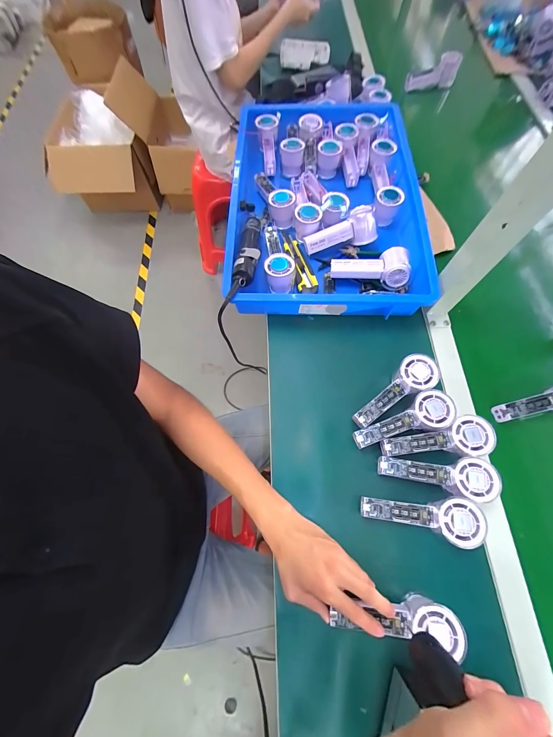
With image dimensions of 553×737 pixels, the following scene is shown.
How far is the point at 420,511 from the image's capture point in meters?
0.390

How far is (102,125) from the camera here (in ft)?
5.402

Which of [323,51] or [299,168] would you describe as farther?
[323,51]

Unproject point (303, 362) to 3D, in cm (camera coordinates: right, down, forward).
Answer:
(5.5, -1.2, 58.9)

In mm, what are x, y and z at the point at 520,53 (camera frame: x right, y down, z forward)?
(781, -1009, 915)

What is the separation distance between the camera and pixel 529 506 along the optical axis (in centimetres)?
88.1

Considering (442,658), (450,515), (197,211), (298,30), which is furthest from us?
(197,211)

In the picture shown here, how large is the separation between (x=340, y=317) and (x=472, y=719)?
1.614 feet

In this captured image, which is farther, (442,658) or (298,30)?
(298,30)

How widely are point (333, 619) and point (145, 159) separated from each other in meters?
2.215

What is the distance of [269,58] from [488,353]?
1141 mm

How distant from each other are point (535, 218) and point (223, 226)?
188.3cm

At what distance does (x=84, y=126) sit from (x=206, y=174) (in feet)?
3.559

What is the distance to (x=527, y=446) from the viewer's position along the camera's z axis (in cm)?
87.9

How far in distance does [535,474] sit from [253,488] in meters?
0.977

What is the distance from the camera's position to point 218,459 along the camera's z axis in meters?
0.414

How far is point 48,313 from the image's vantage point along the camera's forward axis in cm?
24.0

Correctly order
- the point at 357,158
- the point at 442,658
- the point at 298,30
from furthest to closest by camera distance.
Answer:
the point at 298,30 > the point at 357,158 > the point at 442,658

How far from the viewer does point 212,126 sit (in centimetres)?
103.1

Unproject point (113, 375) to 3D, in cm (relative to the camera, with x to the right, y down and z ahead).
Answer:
(-16.3, 0.7, 28.6)

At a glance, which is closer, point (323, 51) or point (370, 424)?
point (370, 424)

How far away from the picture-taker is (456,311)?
57.0cm

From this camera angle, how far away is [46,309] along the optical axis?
24.1cm
